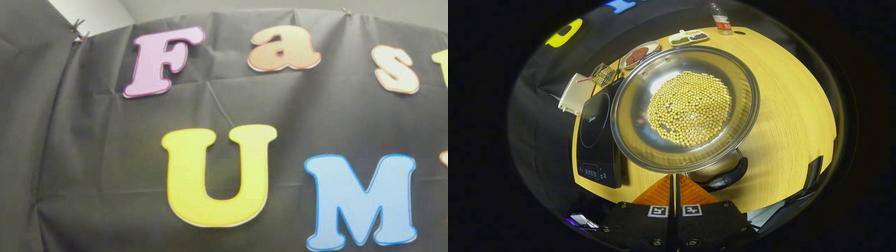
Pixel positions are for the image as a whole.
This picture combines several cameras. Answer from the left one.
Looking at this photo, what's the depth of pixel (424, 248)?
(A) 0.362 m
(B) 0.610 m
(B)
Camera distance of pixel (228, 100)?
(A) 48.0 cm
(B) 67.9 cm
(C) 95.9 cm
(C)
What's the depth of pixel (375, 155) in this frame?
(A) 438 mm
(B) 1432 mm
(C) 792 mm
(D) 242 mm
(C)
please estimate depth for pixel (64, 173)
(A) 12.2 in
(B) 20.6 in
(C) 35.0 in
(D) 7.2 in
(C)
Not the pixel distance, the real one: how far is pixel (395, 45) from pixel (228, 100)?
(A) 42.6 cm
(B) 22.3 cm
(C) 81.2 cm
(C)
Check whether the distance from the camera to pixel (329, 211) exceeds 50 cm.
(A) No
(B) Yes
(B)
